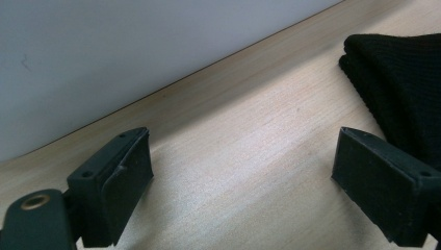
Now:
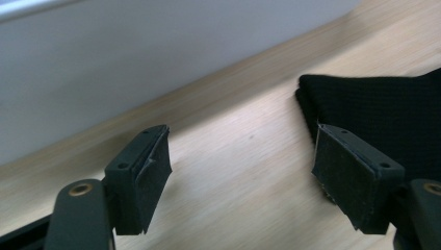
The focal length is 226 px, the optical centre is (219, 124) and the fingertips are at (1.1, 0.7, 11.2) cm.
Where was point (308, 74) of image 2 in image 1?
[356, 34]
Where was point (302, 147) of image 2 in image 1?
[358, 116]
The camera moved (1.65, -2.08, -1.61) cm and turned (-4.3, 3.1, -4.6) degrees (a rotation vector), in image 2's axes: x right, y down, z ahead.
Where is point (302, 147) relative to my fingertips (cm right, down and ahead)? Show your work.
Same point in image 1: (358, 116)
Lens distortion: small
With the camera's turn undone = (358, 116) rotated by (4.3, -3.1, 4.6) degrees = (343, 110)
Parallax in x = 343 - 302 = 41 px
Pixels from centre = 343 - 219 = 124 px
Depth = (focal length * move right - pixels from centre * move ahead) / parallax = (226 * 1.65 - 124 * (-1.61)) / 41 = (372.9 - (-199.64)) / 41 = 572.54 / 41 = 14.0 cm
Right of the camera = (x - centre x) * depth / focal length = (302 - 219) * 14.0 / 226 = 5.1 cm
Down from the camera = (y - centre y) * depth / focal length = (147 - 124) * 14.0 / 226 = 1.4 cm
From the fingertips = (right, down, depth) - fingertips = (5.1, 1.4, 14.0) - (1.1, 0.7, 11.2) = (4.0, 0.7, 2.8) cm
Between the fingers? no
